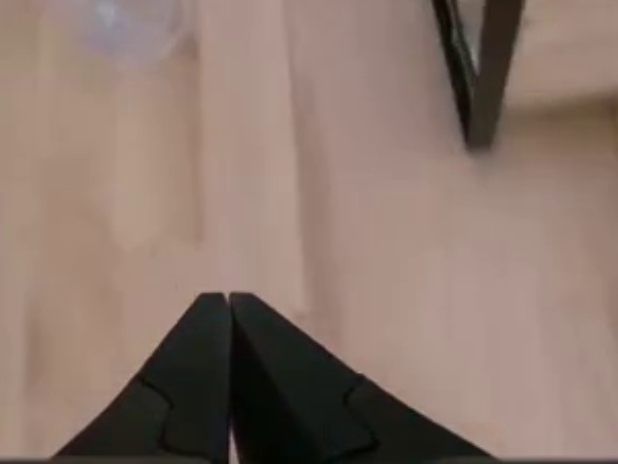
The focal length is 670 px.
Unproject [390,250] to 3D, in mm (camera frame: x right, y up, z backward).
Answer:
(34, -8, -309)

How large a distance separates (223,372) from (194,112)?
0.28 m

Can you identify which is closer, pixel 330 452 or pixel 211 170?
pixel 330 452

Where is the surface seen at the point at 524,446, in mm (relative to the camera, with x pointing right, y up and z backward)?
(82, -83, -284)

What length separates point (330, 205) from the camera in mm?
318

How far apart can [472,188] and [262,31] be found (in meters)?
0.13

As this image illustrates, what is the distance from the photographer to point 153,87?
0.34 m

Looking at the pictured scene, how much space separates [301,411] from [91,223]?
28.2 cm

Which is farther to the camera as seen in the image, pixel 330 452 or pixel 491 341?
pixel 491 341

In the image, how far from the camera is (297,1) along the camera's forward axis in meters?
0.35

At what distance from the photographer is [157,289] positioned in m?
0.32

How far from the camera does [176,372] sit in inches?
2.95

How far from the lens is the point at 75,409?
30.7cm

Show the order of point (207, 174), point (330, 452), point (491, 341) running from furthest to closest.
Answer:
point (207, 174), point (491, 341), point (330, 452)

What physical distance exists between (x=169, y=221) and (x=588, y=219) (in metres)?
0.18

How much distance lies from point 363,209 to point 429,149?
40 mm

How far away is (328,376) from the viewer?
0.257ft

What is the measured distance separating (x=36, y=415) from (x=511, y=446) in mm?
210

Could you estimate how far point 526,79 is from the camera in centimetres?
27.6

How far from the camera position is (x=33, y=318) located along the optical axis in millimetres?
320

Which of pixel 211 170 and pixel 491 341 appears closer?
pixel 491 341

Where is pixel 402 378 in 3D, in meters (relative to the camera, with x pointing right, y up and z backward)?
(0.037, -0.061, -0.295)

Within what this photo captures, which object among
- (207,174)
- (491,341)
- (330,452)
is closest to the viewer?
(330,452)
